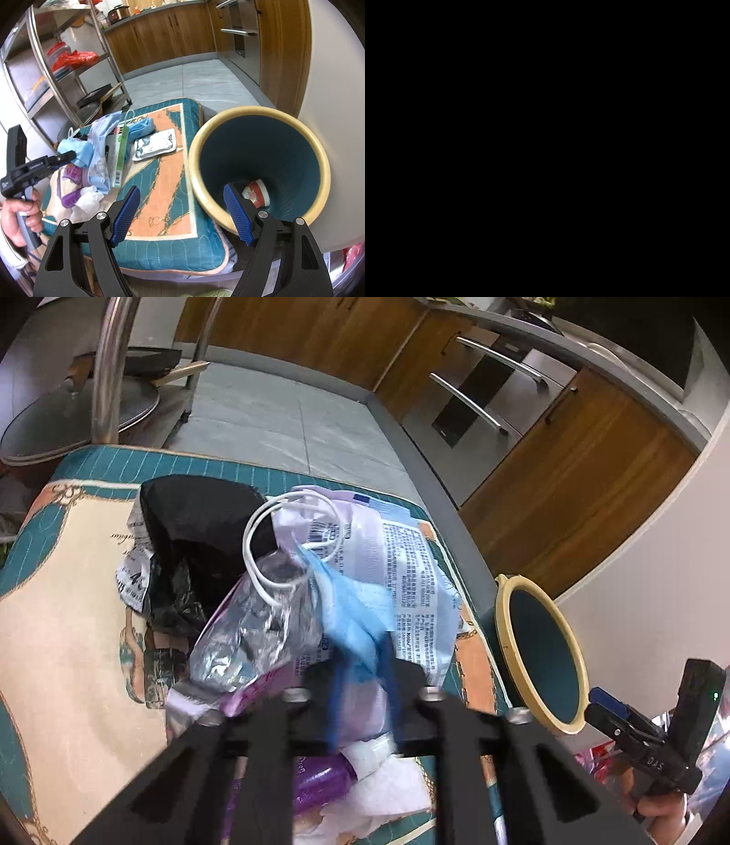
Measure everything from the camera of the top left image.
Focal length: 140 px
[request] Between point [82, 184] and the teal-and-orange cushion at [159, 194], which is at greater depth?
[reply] point [82, 184]
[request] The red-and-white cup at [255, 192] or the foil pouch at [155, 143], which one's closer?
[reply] the foil pouch
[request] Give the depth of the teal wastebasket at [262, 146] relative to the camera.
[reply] approx. 12.0 inches
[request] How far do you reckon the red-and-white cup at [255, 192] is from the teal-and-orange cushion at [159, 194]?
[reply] approx. 11.8 inches
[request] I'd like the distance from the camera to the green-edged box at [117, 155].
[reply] approx. 9.7 inches
